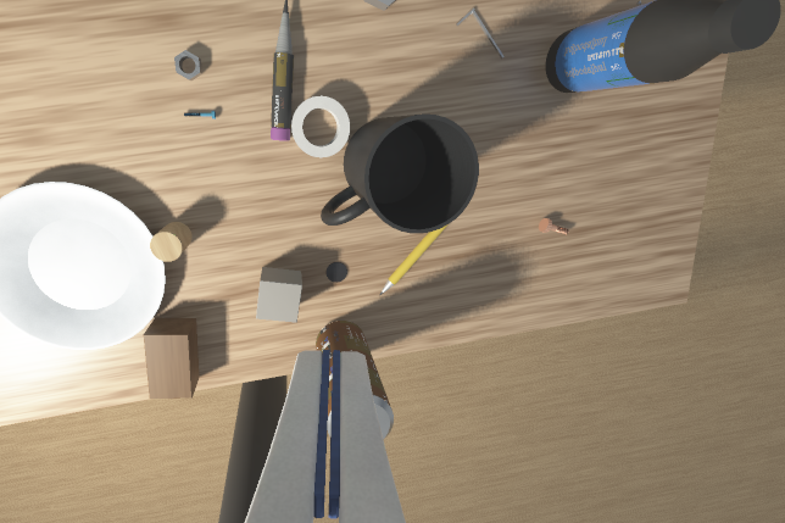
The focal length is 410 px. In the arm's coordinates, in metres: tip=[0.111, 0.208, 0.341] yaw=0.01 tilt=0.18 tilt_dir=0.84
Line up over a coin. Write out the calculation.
Coin: pixel (337, 272)
Where the gripper would land: (299, 195)
Error right in the picture ≈ 0.037 m
Error up in the picture ≈ -0.077 m
Picture right, in the arm's axes = (cos(yaw), sin(yaw)) = (cos(0.01), sin(0.01)) = (1.000, 0.010)
Picture up, in the arm's axes = (-sin(yaw), cos(yaw)) = (-0.010, 1.000)
Move = error right * picture right + error up * picture up = 0.037 * (1.000, 0.010) + (-0.077) * (-0.010, 1.000) = (0.038, -0.077) m
Goal = tip + move = (0.111, 0.208) + (0.038, -0.077) = (0.149, 0.131) m
Distance to move = sqrt(0.038^2 + (-0.077)^2) = 0.086 m
Already lined up (within 0.02 m)? 0.086 >= 0.02, so no
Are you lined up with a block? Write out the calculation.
Block: pixel (279, 294)
Where the gripper would land: (299, 195)
Error right in the picture ≈ -0.019 m
Error up in the picture ≈ -0.086 m
Picture right, in the arm's axes = (cos(yaw), sin(yaw)) = (cos(0.01), sin(0.01)) = (1.000, 0.010)
Picture up, in the arm's axes = (-sin(yaw), cos(yaw)) = (-0.010, 1.000)
Move = error right * picture right + error up * picture up = -0.019 * (1.000, 0.010) + (-0.086) * (-0.010, 1.000) = (-0.018, -0.086) m
Goal = tip + move = (0.111, 0.208) + (-0.018, -0.086) = (0.093, 0.122) m
Distance to move = sqrt((-0.018)^2 + (-0.086)^2) = 0.088 m
Lined up (within 0.02 m)? 0.088 >= 0.02, so no
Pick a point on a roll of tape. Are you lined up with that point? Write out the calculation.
Roll of tape: pixel (338, 117)
Where the gripper would land: (299, 195)
Error right in the picture ≈ 0.033 m
Error up in the picture ≈ 0.070 m
Picture right, in the arm's axes = (cos(yaw), sin(yaw)) = (cos(0.01), sin(0.01)) = (1.000, 0.010)
Picture up, in the arm's axes = (-sin(yaw), cos(yaw)) = (-0.010, 1.000)
Move = error right * picture right + error up * picture up = 0.033 * (1.000, 0.010) + 0.070 * (-0.010, 1.000) = (0.032, 0.070) m
Goal = tip + move = (0.111, 0.208) + (0.032, 0.070) = (0.143, 0.278) m
Distance to move = sqrt(0.032^2 + 0.070^2) = 0.077 m
Lined up (within 0.02 m)? 0.077 >= 0.02, so no
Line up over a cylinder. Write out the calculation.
Cylinder: pixel (171, 241)
Where the gripper would land: (299, 195)
Error right in the picture ≈ -0.110 m
Error up in the picture ≈ -0.035 m
Picture right, in the arm's axes = (cos(yaw), sin(yaw)) = (cos(0.01), sin(0.01)) = (1.000, 0.010)
Picture up, in the arm's axes = (-sin(yaw), cos(yaw)) = (-0.010, 1.000)
Move = error right * picture right + error up * picture up = -0.110 * (1.000, 0.010) + (-0.035) * (-0.010, 1.000) = (-0.110, -0.036) m
Goal = tip + move = (0.111, 0.208) + (-0.110, -0.036) = (0.001, 0.172) m
Distance to move = sqrt((-0.110)^2 + (-0.036)^2) = 0.116 m
Already lined up (within 0.02 m)? 0.116 >= 0.02, so no
